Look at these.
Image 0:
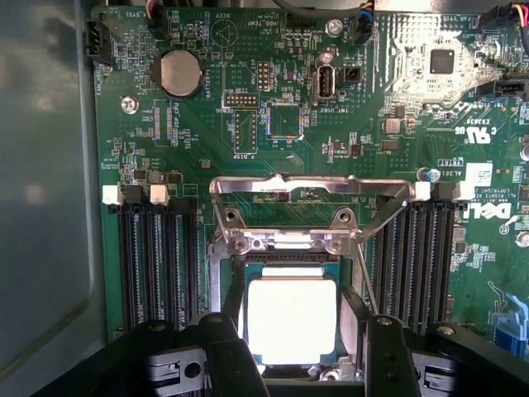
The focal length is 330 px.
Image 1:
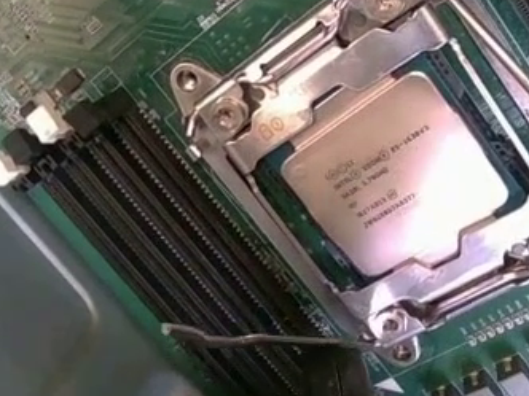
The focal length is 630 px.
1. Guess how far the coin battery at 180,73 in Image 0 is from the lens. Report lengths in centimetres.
14.4 centimeters
